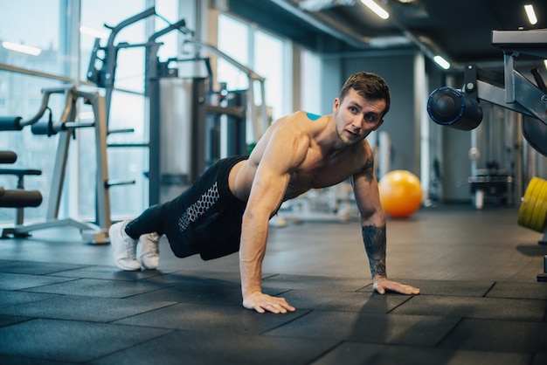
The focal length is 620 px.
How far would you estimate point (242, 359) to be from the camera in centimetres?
154

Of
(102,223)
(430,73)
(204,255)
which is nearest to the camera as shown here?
(204,255)

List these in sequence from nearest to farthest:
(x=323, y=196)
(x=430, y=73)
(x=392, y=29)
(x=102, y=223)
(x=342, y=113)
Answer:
1. (x=342, y=113)
2. (x=102, y=223)
3. (x=323, y=196)
4. (x=392, y=29)
5. (x=430, y=73)

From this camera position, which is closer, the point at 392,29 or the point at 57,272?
the point at 57,272

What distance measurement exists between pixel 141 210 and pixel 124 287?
5380 millimetres

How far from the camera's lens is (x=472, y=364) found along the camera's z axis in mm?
1485

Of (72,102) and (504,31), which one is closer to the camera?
(504,31)

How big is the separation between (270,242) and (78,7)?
3.57 meters

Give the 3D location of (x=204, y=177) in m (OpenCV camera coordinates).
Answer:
(-0.29, -0.02, 2.66)

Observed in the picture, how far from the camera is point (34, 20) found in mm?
6250

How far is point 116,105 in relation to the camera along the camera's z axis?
742 centimetres

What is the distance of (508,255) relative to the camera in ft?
13.1

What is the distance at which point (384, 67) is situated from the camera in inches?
486

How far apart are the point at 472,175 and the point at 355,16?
15.7 ft

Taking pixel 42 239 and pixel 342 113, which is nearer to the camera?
pixel 342 113

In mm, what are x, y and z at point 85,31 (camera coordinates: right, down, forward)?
(-2085, -1669, 6879)

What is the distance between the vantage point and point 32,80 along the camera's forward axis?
6266 millimetres

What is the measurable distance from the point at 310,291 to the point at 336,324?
67 centimetres

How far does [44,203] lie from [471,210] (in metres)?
7.06

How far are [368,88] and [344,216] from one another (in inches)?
216

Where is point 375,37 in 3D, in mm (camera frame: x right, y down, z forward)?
(1925, -2751, 11750)

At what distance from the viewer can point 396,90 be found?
12219mm

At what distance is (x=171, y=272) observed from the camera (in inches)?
126
